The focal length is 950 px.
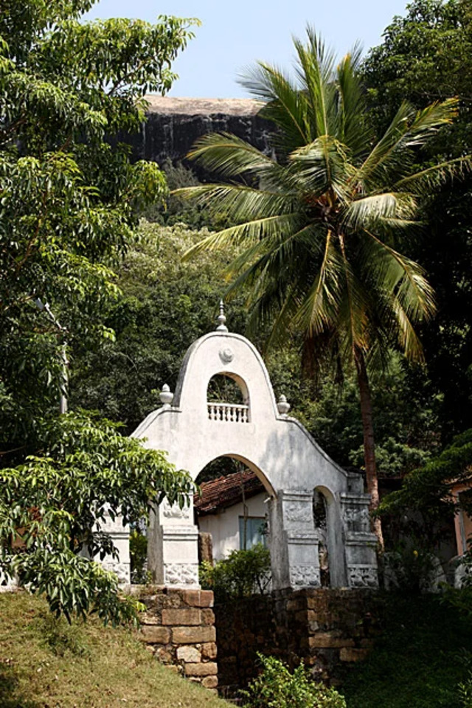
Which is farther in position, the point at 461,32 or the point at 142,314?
the point at 142,314

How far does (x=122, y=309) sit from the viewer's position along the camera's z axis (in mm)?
12523

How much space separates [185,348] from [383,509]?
13497 mm

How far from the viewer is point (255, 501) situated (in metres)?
24.7

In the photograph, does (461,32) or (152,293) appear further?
(152,293)

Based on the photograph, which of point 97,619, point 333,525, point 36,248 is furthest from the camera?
point 333,525

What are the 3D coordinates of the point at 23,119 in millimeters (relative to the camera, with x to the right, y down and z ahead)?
(-2527, -2790, 11320)

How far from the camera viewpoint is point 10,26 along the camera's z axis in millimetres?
11617

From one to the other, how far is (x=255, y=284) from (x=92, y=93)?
9035mm

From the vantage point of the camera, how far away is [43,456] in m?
10.8

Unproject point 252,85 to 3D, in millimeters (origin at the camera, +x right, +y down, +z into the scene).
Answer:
(343, -5547, 19656)

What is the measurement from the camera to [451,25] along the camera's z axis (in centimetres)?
2045

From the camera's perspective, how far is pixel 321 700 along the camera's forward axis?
14062 mm

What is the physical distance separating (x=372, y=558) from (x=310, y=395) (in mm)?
11283

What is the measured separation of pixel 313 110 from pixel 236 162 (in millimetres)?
1873

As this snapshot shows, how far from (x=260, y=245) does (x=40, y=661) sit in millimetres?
9292

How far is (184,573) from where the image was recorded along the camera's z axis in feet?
51.0

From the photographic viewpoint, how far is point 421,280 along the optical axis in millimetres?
17688

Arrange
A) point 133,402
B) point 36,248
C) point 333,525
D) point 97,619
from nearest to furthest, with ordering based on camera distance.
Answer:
point 36,248, point 97,619, point 333,525, point 133,402

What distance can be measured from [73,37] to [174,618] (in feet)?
29.0

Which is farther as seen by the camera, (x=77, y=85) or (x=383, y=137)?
(x=383, y=137)

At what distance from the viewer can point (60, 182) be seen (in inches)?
399

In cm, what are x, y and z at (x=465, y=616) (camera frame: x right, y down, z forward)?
(384, 440, 1589)
